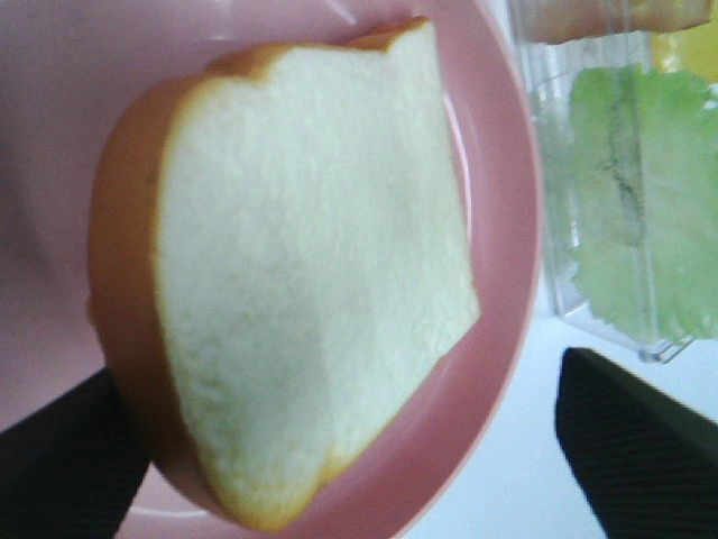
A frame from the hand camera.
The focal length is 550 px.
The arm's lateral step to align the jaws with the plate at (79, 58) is 0.067 m to the left.
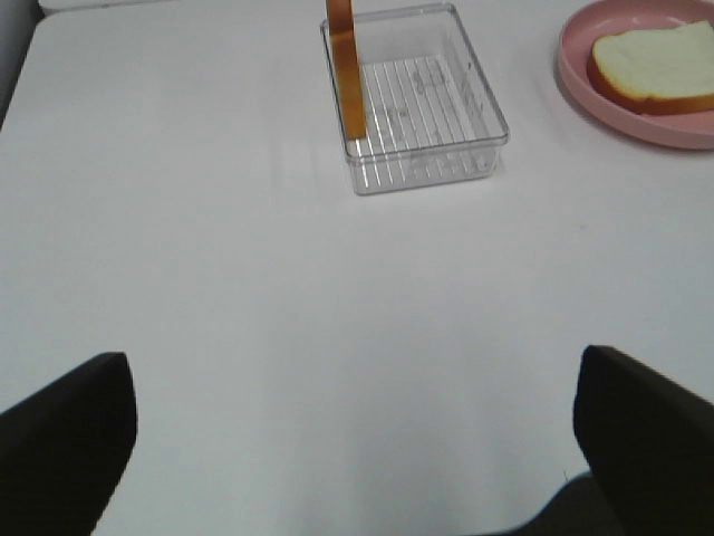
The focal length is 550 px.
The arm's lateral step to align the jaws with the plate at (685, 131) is 0.275 m to the right.
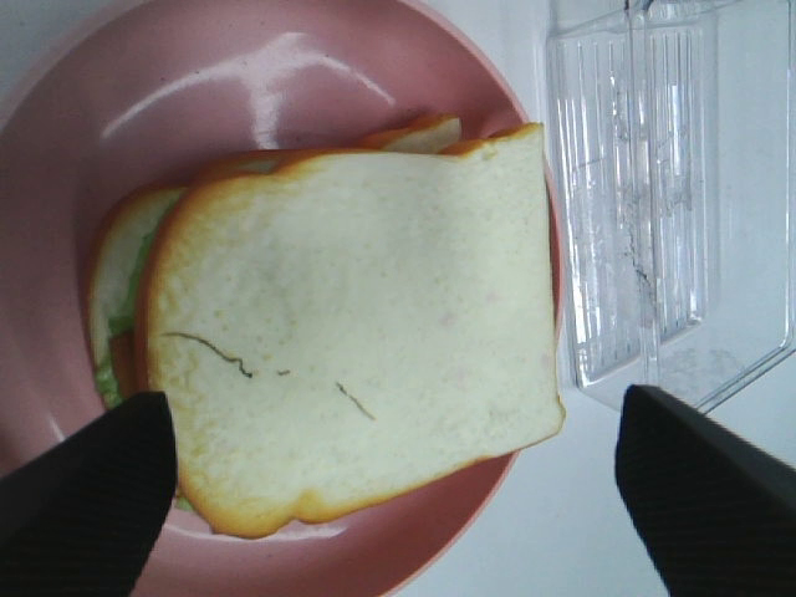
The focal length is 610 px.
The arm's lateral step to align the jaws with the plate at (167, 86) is 0.064 m to the left.
